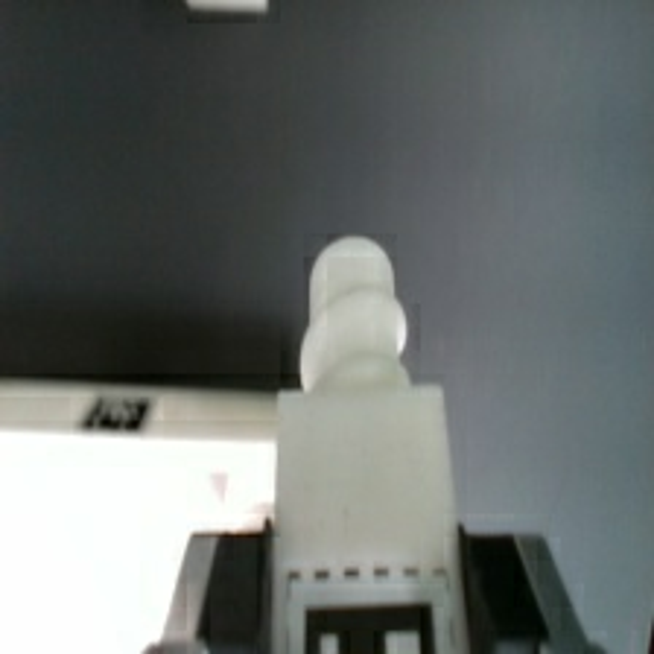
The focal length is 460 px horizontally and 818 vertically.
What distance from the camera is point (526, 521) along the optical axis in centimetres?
22.2

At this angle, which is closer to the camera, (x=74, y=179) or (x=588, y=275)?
(x=74, y=179)

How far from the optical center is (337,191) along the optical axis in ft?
0.618

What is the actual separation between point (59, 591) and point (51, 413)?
2.04 inches

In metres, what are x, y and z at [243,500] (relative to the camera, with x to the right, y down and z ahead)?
(-0.038, 0.043, 0.199)

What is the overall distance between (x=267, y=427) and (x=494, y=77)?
0.122 metres

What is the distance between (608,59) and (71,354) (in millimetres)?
231

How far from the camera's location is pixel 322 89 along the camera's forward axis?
18.2 cm

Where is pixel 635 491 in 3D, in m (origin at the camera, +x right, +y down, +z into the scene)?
(0.149, 0.047, 0.226)

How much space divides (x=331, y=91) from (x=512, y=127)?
0.250 ft

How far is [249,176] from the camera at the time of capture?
18.4 cm

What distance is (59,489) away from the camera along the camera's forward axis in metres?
0.187

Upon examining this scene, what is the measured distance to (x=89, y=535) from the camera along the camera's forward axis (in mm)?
192

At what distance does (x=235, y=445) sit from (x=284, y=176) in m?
0.063

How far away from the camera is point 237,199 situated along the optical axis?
18.5 cm

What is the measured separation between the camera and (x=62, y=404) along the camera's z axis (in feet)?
0.572

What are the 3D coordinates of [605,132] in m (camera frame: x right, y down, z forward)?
(0.117, -0.045, 0.197)

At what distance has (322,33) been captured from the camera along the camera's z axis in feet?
0.589

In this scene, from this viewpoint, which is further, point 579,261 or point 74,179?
point 579,261

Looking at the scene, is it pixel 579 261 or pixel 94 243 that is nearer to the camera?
pixel 94 243

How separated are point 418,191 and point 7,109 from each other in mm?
159
